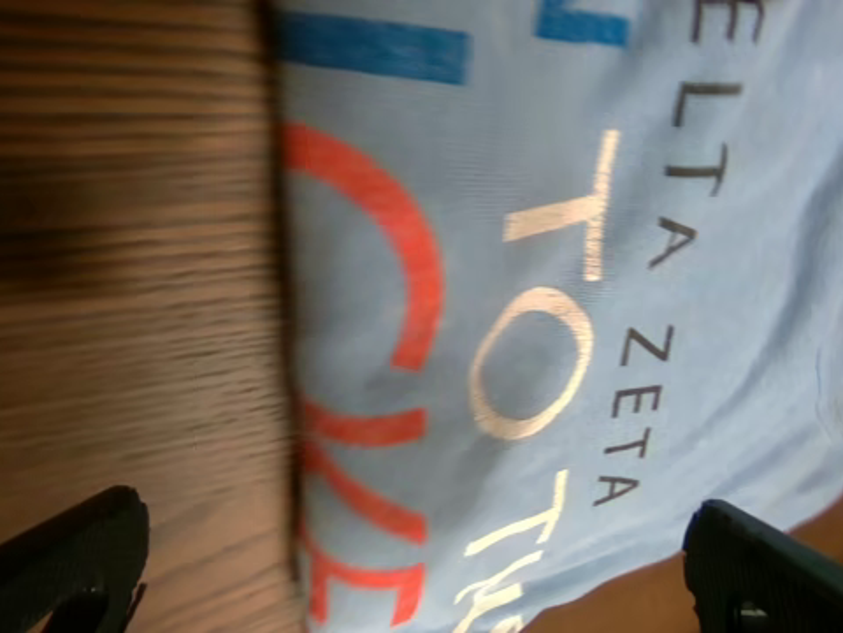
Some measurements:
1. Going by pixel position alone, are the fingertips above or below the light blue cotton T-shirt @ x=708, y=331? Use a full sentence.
In the photo, the fingertips are below the light blue cotton T-shirt @ x=708, y=331.
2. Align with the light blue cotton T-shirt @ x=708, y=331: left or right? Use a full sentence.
To bring the tool in line with the light blue cotton T-shirt, nudge it right.
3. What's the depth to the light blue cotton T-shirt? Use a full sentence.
From where the picture was taken, the light blue cotton T-shirt is about 0.165 metres away.
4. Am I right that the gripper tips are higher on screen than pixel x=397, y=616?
Yes.
